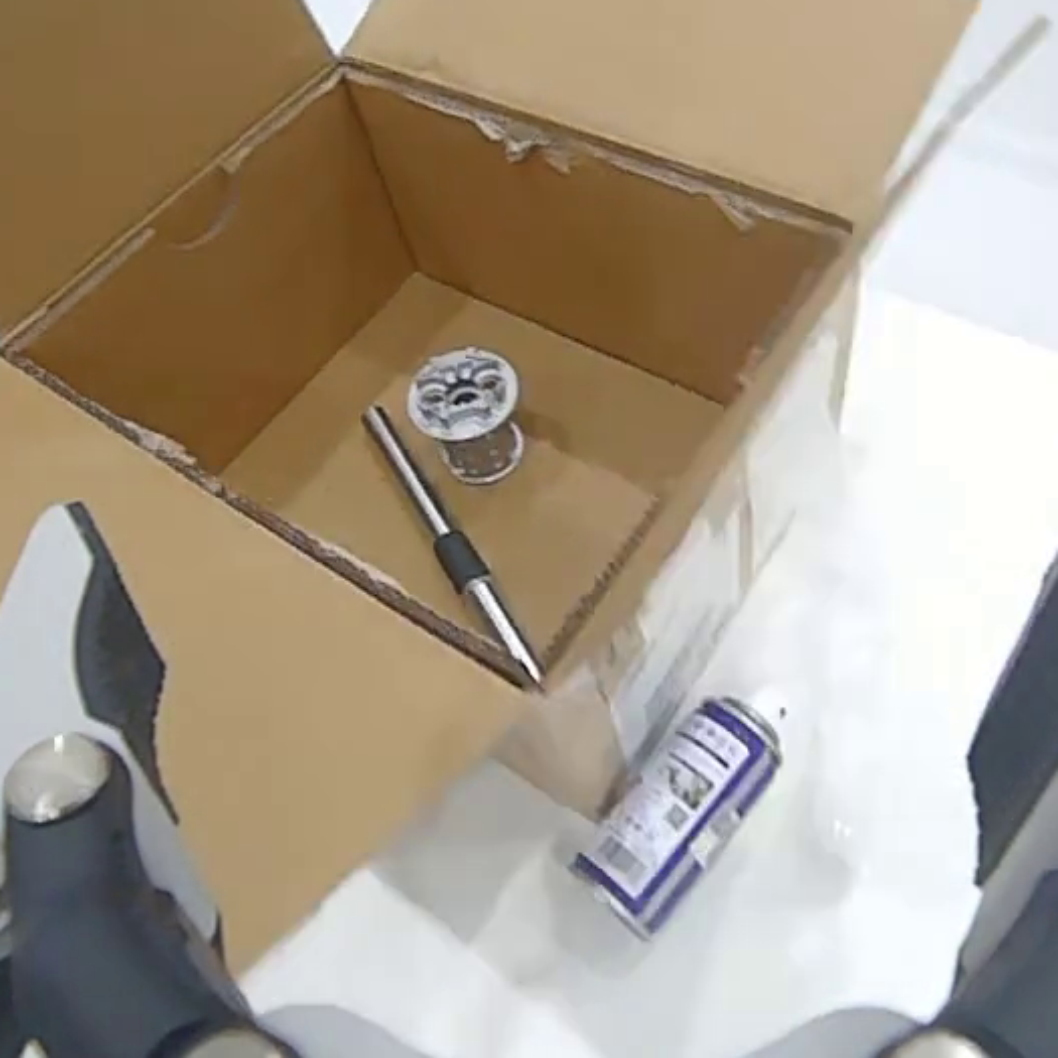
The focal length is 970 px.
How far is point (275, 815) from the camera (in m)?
0.255
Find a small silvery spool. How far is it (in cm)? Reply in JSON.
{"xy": [468, 402], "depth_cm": 50.4}
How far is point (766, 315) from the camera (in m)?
0.471
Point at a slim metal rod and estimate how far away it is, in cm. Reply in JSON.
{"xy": [450, 549], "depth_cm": 48.7}
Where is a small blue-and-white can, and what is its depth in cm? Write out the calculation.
Pixel: (682, 801)
Endpoints: (608, 905), (757, 709)
Span in the image = √((757 − 608)² + (905 − 709)²) = 246 px
Real span ≈ 9.5 cm
Distance = focal length × real span / span in the image = 970 × 9.5 / 246 = 37.5 cm
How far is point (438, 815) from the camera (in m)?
0.439
